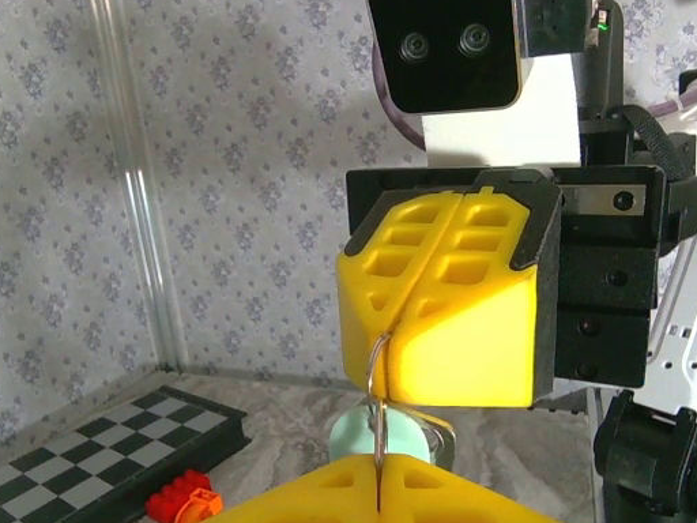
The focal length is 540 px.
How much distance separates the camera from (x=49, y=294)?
799 mm

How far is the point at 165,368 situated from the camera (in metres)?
1.006

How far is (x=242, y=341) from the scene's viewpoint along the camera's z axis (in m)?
0.964

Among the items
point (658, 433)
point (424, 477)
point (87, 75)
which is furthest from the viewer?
point (87, 75)

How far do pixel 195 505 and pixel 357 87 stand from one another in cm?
58.1

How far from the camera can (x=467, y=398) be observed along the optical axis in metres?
0.110

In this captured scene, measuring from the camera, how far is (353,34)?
76.3 centimetres

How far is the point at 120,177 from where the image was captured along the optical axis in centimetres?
92.7

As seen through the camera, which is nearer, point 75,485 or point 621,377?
point 621,377

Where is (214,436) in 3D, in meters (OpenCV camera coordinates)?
(-0.165, 0.216, 0.654)

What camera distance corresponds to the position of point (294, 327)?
3.011 ft

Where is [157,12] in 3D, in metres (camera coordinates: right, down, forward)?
(-0.301, -0.391, 0.866)

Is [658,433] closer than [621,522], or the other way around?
[658,433]

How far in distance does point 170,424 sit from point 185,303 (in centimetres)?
34.3

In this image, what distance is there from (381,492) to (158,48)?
3.087 feet

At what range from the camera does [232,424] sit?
677mm

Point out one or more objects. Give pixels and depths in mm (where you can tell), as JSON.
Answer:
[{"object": "thin metal keyring", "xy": [376, 410]}, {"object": "folded chessboard", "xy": [51, 482], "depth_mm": 581}, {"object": "small red-orange block", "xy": [179, 500], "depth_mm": 562}]

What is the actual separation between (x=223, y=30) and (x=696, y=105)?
2.251 feet
